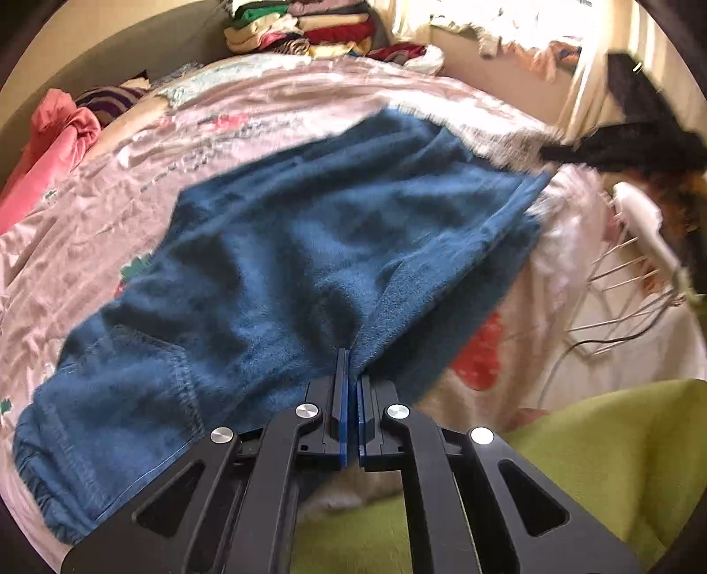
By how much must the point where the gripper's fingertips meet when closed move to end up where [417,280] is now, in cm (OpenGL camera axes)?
(3.3, 4.0, -0.3)

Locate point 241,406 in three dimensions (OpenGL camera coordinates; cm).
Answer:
(-5.1, -5.3, -11.0)

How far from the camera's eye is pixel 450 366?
146 millimetres

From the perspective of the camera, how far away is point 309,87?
368 mm

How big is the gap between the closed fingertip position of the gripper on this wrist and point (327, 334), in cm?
1.8

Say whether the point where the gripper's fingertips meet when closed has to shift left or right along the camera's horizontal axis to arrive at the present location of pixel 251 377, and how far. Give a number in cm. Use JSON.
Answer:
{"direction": "left", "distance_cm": 4.6}

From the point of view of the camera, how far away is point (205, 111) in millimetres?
358

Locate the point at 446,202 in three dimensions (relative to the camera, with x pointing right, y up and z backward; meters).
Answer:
(0.066, 0.062, -0.173)

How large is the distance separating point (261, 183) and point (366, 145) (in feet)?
0.304

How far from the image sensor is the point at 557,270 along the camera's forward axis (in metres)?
0.184

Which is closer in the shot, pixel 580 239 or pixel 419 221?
pixel 419 221

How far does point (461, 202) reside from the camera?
17.5 cm

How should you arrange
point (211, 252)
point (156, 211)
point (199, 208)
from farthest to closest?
point (156, 211), point (199, 208), point (211, 252)

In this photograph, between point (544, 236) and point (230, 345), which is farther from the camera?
point (544, 236)

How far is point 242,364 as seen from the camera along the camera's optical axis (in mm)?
121

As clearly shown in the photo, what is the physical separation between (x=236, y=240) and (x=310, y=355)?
8.8 cm

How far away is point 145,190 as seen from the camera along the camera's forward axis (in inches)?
8.97

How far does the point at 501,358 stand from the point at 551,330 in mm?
61

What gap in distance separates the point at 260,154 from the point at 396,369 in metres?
0.243

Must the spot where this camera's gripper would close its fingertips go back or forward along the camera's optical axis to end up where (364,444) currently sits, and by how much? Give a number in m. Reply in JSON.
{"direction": "back", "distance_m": 0.064}

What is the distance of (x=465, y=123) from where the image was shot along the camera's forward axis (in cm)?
28.8

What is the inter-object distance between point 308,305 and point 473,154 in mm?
205

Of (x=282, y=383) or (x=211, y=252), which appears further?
(x=211, y=252)

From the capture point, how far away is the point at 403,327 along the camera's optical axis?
11.9 centimetres

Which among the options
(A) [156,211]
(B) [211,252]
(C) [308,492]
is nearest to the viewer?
(C) [308,492]

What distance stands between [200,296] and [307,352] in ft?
0.233

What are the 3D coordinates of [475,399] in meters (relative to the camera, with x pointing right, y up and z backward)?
(0.077, -0.068, -0.147)
